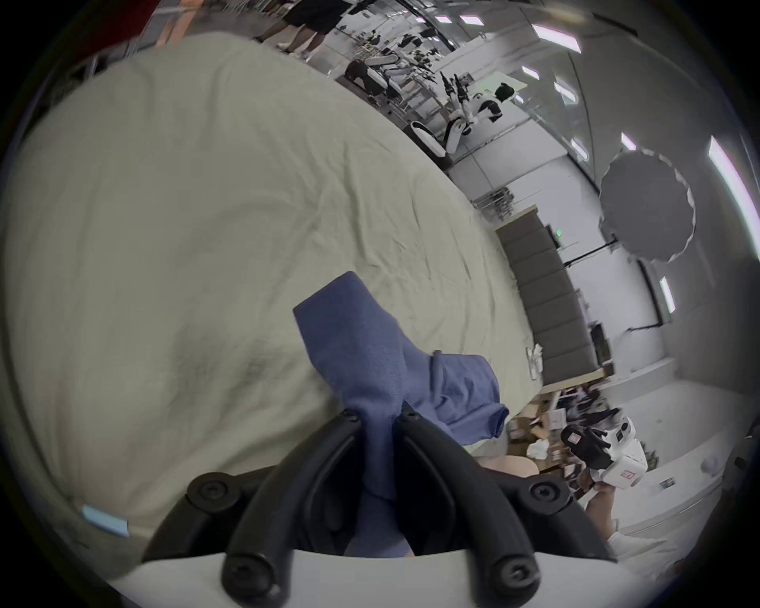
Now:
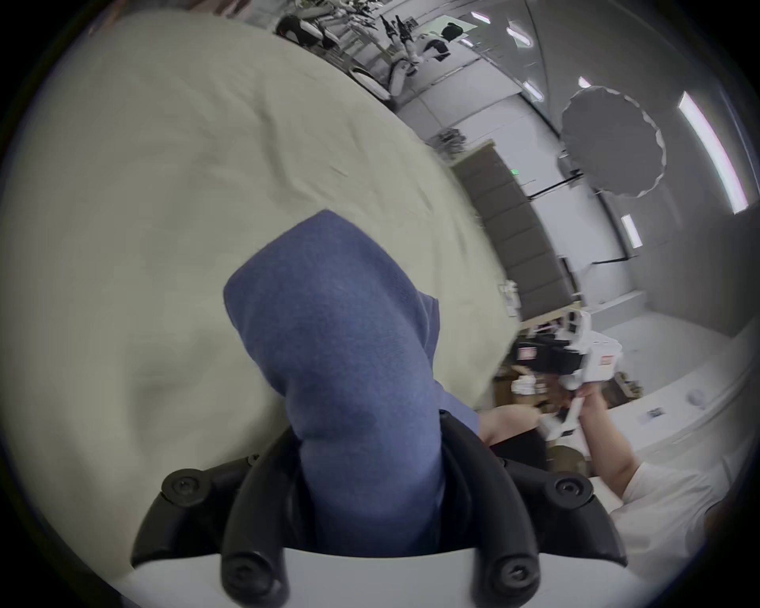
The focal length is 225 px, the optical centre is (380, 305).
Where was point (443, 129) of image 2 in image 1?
[493, 189]
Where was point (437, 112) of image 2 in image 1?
[488, 171]
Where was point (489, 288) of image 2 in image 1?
[515, 351]
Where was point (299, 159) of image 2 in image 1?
[373, 233]
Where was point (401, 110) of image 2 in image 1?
[455, 167]
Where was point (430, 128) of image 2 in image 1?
[481, 188]
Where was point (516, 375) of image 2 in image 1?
[534, 439]
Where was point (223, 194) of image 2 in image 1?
[323, 258]
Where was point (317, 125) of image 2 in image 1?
[386, 199]
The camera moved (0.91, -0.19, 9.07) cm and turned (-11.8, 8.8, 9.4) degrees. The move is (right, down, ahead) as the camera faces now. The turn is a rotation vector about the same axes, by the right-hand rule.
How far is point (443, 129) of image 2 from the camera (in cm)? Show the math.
Match in image 1: (493, 189)
Lens distortion: too large to triangulate
Depth by eye: about 225.1 cm
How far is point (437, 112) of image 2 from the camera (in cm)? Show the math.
Match in image 1: (488, 171)
Lens distortion: too large to triangulate
Depth by eye: about 226.1 cm
